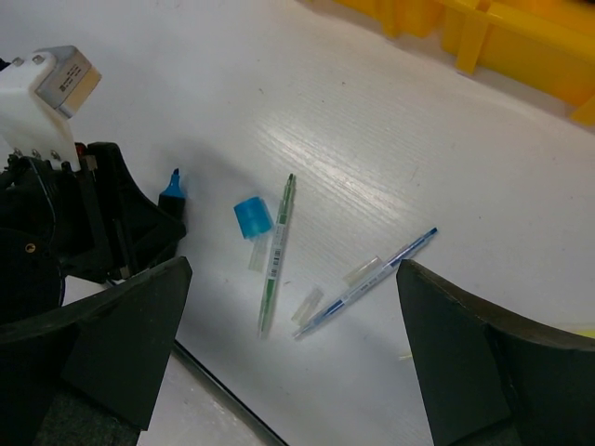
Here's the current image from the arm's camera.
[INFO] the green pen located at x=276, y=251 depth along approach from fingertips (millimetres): 100
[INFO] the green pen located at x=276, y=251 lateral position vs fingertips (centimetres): left 2.0
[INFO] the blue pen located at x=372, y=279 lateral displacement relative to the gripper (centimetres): right 5.8
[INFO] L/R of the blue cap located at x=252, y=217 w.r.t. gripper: left
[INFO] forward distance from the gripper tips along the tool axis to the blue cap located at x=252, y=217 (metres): 0.125
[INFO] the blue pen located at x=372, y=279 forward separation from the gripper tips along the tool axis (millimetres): 71
